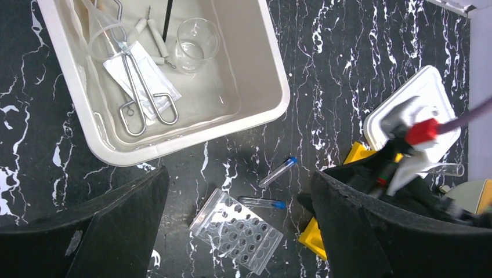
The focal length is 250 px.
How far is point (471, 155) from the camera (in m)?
0.695
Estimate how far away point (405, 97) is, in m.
0.575
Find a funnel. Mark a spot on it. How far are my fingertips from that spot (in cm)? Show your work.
Where the fingertips would meet: pixel (237, 171), depth ≈ 14.9 cm
Funnel: pixel (113, 35), depth ≈ 33.2 cm
Ahead = object depth - fingertip depth = 33.2 - 14.9 = 18.3 cm
Right of the fingertips ≈ -16.9 cm
Down from the fingertips ≈ -16.0 cm
Straight-line distance = sqrt(ahead^2 + right^2 + down^2) = sqrt(18.3^2 + (-16.9)^2 + (-16.0)^2) = 29.6 cm
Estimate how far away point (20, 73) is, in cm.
30.8
